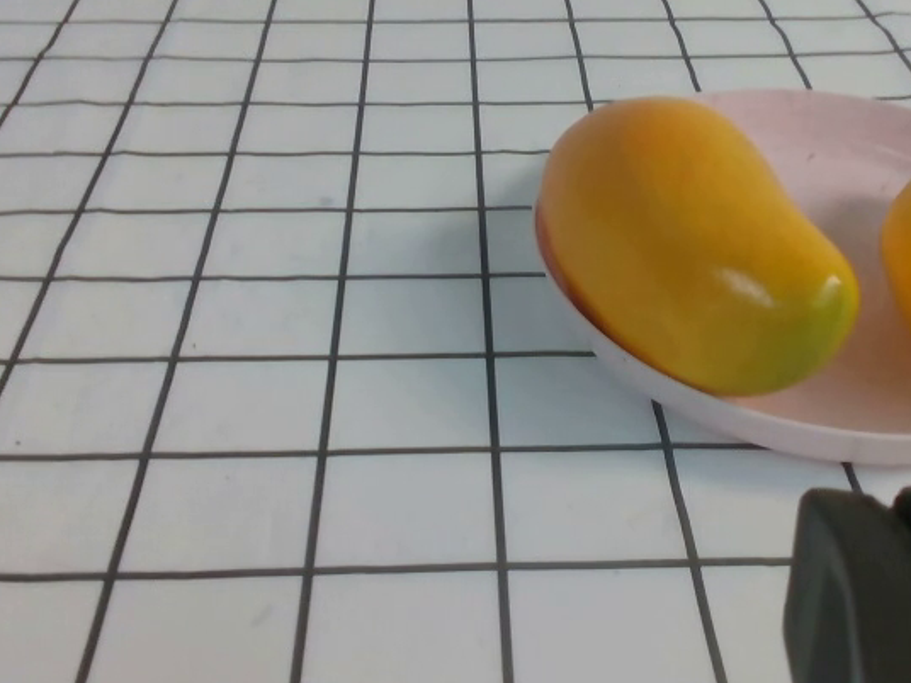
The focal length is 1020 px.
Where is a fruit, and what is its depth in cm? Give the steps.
Location: (675, 237)
Edges: (599, 325), (777, 181)
Apparent size = √((777 - 599)² + (325 - 181)²) = 229 px
True size ≈ 6.2 cm
Depth = focal length · true size / apparent size = 1020 · 6.2 / 229 = 27.6 cm
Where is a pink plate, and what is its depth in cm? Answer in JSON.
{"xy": [882, 406], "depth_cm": 29.6}
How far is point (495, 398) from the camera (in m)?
0.30
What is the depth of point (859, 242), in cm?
35.9
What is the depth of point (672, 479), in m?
0.28
